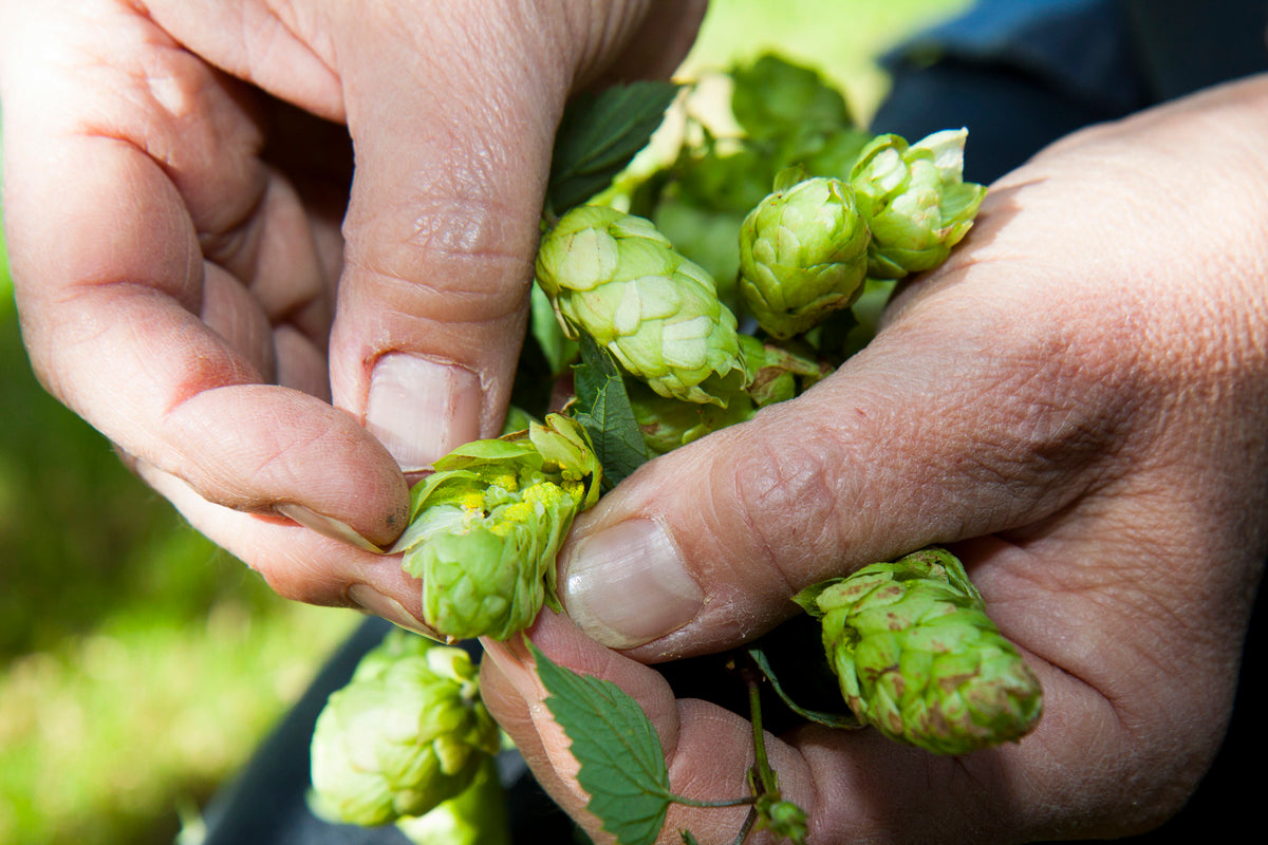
(1) How wide should I open the fingers to get around the green hop cone @ (924, 655)?
Solution: approximately 2.1 centimetres
(2) What size is the green hop cone @ (924, 655) along its longest edge?
Solution: approximately 3.1 centimetres
(3) The green hop cone @ (924, 655) and the serrated leaf @ (607, 414): which of them is farther from the lens?
Solution: the serrated leaf
